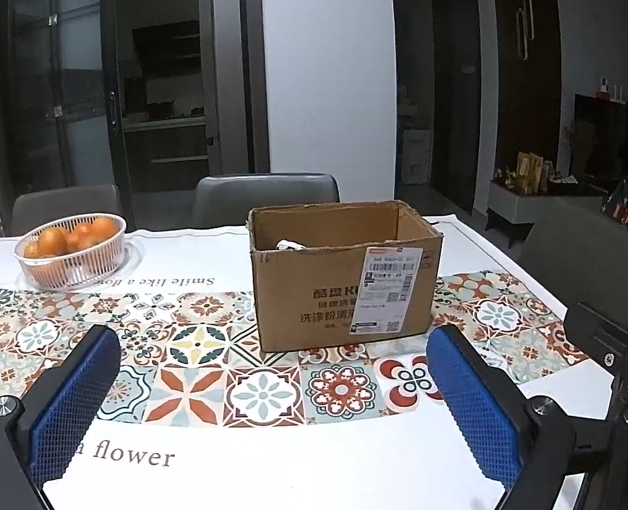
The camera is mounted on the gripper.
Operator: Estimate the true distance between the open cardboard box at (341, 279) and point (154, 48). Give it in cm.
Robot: 367.4
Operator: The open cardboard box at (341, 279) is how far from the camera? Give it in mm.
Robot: 436
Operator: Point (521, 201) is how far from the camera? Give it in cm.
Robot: 222.9
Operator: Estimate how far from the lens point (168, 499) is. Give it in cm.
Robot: 27.1
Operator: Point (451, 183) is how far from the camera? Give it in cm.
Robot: 335.9
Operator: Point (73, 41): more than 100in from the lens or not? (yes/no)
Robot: no
